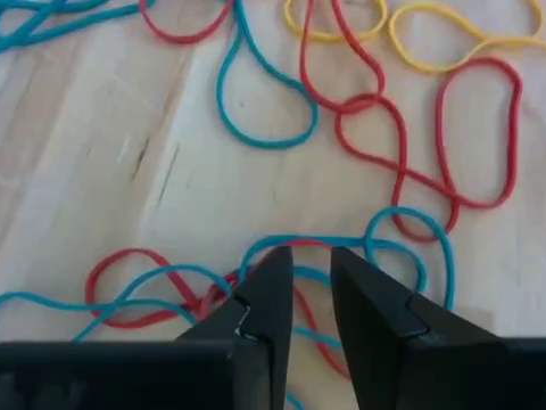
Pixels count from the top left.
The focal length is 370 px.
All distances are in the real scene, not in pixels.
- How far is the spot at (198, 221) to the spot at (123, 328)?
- approximately 44 mm
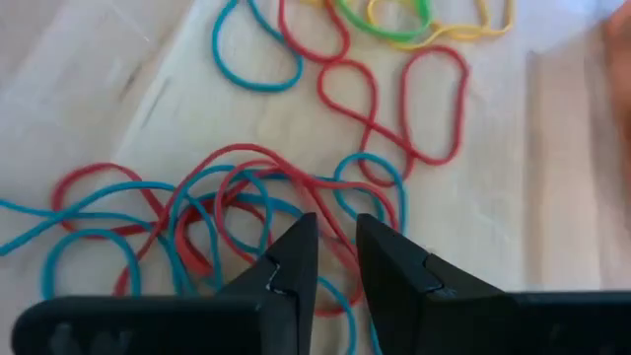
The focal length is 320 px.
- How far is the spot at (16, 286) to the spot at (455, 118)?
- approximately 185 mm
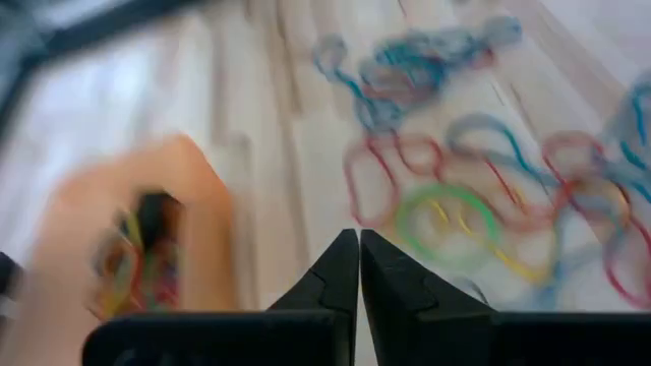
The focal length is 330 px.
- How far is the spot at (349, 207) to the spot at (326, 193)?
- approximately 24 mm
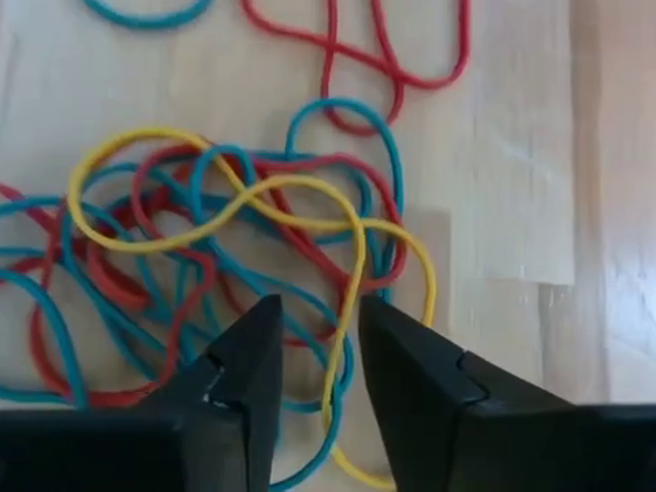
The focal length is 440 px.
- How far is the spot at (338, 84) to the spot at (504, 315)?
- approximately 86 mm
